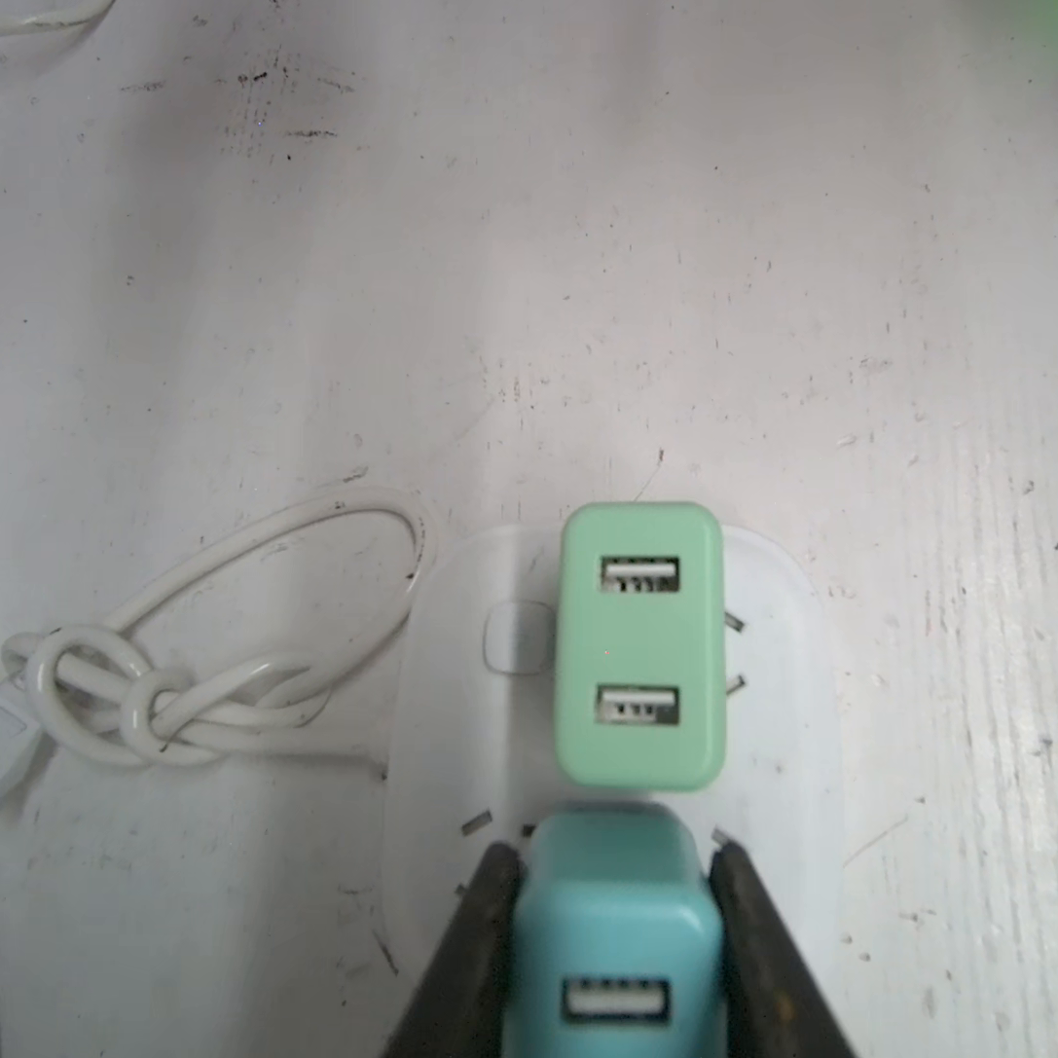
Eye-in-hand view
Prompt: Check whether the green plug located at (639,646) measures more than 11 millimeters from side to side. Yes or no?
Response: yes

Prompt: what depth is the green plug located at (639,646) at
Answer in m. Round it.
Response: It's about 0.10 meters away.

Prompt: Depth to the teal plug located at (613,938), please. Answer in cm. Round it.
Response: I'd say 8 centimeters.

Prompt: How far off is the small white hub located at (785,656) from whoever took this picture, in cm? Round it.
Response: I'd estimate 14 centimeters.

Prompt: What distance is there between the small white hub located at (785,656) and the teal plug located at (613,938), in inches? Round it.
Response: Roughly 3 inches in a straight line.

